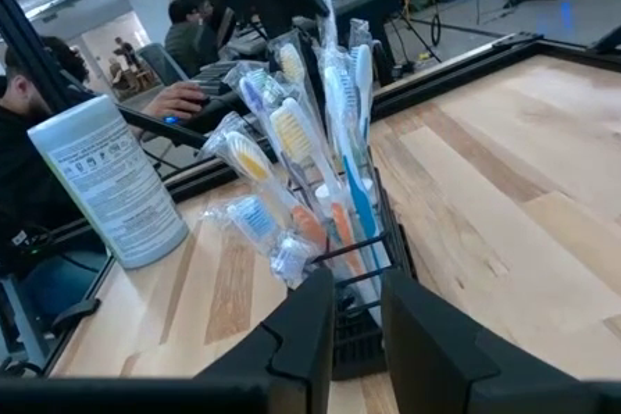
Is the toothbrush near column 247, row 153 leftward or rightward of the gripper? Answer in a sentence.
With respect to the fingers, the toothbrush near column 247, row 153 is located on the left.
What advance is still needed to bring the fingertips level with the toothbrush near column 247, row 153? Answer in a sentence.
The gripper's remaining advance to be level with the toothbrush near column 247, row 153 is 12.8 centimeters.
